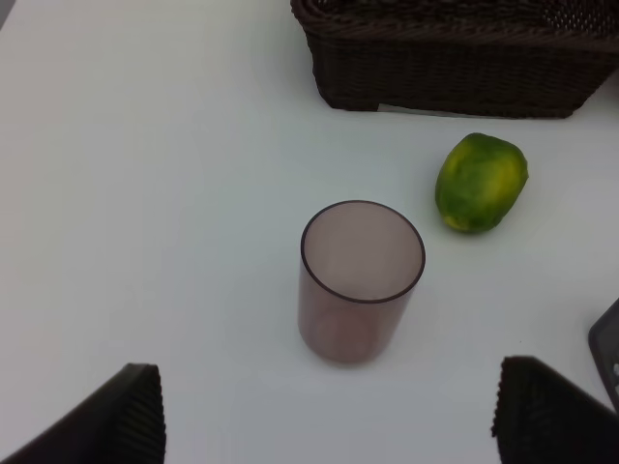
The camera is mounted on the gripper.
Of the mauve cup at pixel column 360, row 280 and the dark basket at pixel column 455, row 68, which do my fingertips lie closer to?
The mauve cup.
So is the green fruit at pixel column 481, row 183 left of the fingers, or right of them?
Right.
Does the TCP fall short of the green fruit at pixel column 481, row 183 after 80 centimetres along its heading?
No.
